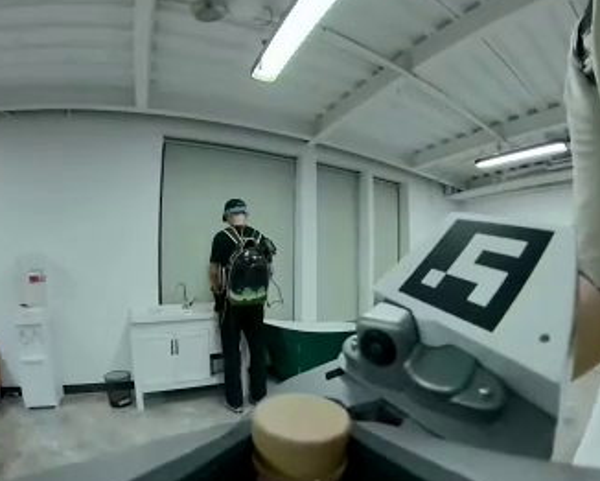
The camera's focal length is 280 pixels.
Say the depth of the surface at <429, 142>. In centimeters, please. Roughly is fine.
383 cm
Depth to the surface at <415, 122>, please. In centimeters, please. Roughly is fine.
331 cm
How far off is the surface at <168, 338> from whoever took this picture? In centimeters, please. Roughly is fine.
211 cm
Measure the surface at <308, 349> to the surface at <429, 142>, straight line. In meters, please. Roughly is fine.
3.33 m
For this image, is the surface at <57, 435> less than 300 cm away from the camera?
Yes
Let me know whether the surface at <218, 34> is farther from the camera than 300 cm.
No
